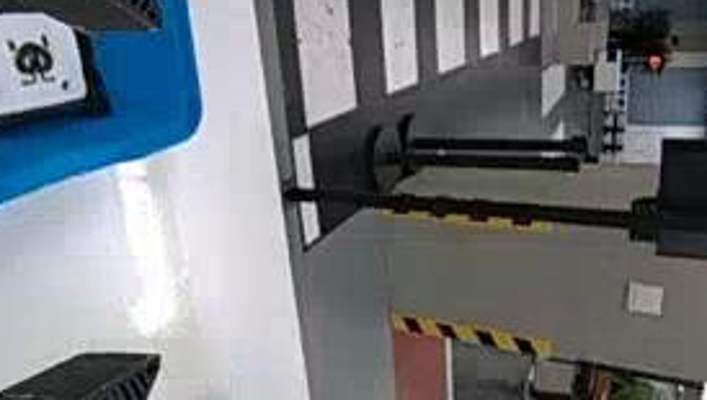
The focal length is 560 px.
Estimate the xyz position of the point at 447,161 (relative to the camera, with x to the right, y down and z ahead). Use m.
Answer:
(0.425, -0.175, 2.507)

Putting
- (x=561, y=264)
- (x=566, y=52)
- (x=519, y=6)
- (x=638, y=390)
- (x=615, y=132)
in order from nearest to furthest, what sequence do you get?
(x=561, y=264) → (x=519, y=6) → (x=566, y=52) → (x=638, y=390) → (x=615, y=132)

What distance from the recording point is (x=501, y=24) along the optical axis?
4519 millimetres

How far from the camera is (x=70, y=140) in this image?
0.35 metres

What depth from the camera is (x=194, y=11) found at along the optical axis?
49.8cm

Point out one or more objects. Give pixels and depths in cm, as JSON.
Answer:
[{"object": "packet", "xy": [29, 65], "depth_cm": 34.0}]

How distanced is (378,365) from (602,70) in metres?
8.71

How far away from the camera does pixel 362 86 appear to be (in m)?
2.45

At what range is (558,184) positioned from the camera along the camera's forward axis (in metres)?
2.60

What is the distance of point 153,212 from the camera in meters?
0.48

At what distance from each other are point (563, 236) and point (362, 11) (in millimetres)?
1286

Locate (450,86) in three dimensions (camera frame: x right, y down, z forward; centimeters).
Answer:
(61.1, -71.8, 349.8)

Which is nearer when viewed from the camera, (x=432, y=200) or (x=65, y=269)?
(x=65, y=269)

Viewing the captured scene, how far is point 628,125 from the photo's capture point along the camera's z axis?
11.45 meters

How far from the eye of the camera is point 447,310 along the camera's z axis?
2.71 m

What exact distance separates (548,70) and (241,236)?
6.73 meters

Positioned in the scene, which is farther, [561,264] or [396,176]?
[396,176]

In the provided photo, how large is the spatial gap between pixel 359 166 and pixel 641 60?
425.15 inches
